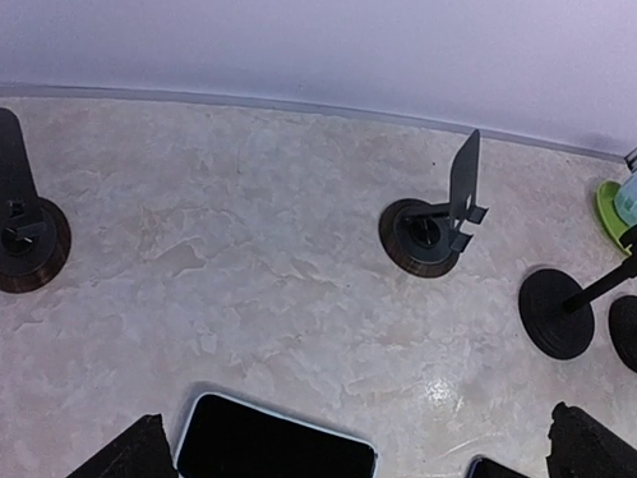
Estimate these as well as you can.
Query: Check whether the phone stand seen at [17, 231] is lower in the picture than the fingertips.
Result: no
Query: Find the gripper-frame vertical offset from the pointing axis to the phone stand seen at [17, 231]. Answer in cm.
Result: 4.0 centimeters down
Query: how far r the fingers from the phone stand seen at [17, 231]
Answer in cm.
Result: 31.1 centimeters
